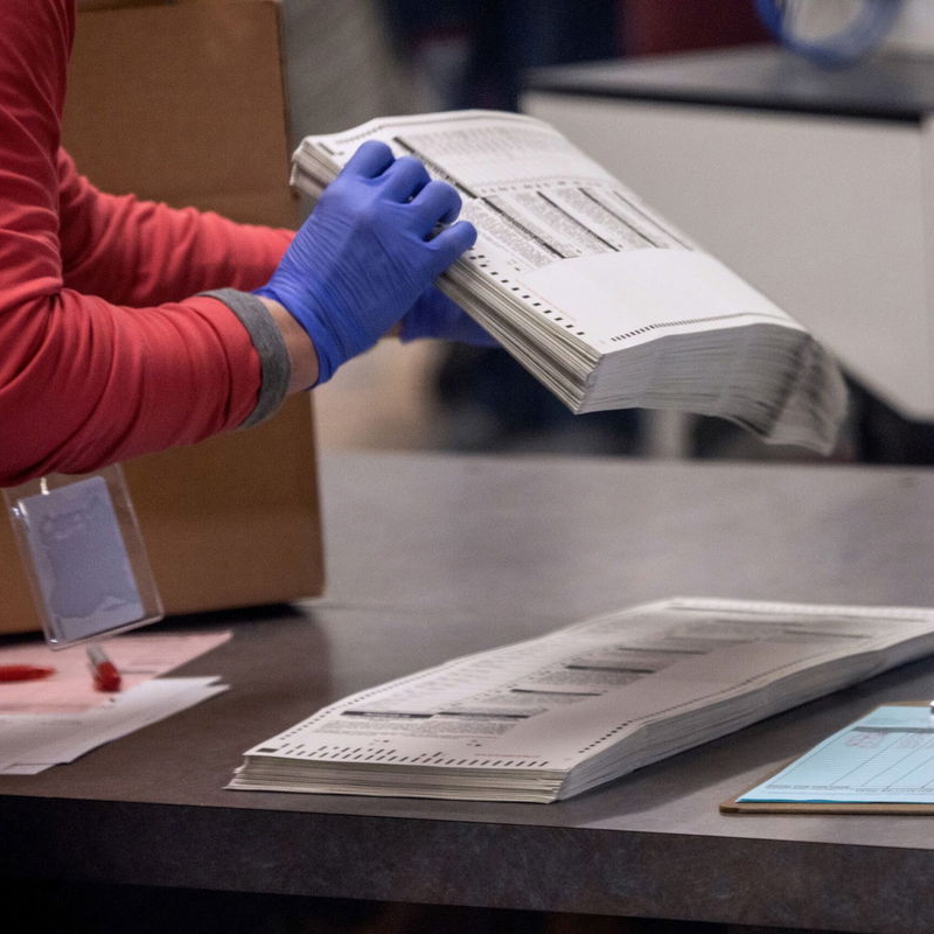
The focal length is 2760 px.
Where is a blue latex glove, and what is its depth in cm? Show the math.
Pixel: (368, 252)
Edge pixels: (314, 384), (424, 168)
Size in pixels = √((424 - 314)² + (384 - 168)²) = 242 px
True size ≈ 15.8 cm
Distance = focal length × true size / size in pixels = 2760 × 15.8 / 242 = 180.2 cm
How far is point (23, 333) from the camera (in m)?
1.622
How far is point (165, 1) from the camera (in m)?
2.140
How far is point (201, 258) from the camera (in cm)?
207.7
